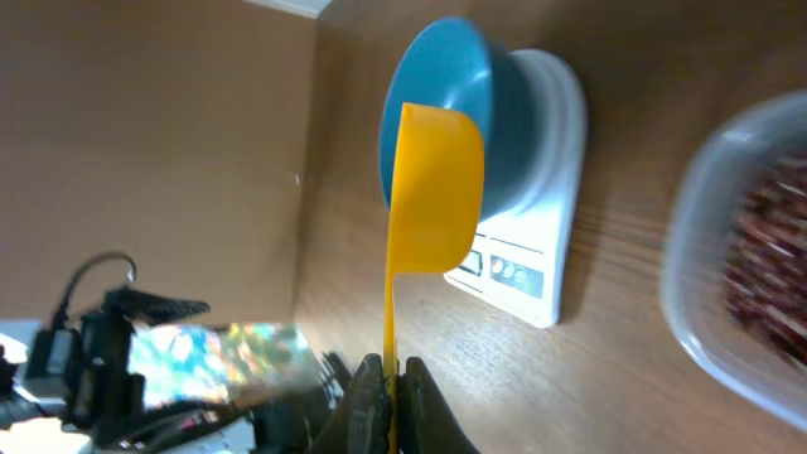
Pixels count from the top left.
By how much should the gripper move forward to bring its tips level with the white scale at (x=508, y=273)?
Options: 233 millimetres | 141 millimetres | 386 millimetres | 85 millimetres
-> 233 millimetres
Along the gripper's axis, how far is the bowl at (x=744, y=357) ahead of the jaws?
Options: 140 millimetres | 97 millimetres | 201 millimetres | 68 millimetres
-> 97 millimetres
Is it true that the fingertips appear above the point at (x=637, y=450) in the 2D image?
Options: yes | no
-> yes
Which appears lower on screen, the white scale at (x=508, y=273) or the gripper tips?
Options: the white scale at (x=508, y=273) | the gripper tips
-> the gripper tips
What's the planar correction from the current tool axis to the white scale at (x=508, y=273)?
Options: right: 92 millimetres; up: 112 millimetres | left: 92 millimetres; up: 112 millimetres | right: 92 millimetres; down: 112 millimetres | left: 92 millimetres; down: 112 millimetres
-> right: 92 millimetres; down: 112 millimetres
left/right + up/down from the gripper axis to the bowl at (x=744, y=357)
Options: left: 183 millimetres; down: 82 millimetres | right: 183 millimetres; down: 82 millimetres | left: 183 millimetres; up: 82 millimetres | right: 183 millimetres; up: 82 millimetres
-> right: 183 millimetres; down: 82 millimetres
